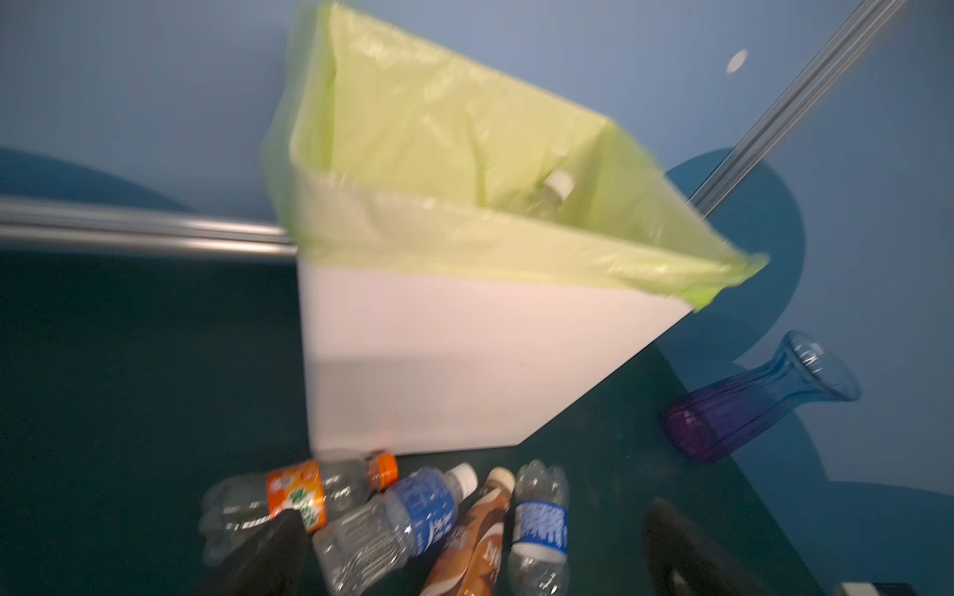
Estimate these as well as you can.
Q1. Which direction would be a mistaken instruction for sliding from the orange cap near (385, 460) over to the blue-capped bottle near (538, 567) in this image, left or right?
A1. Left.

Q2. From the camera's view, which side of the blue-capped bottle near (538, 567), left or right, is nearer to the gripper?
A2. Left.

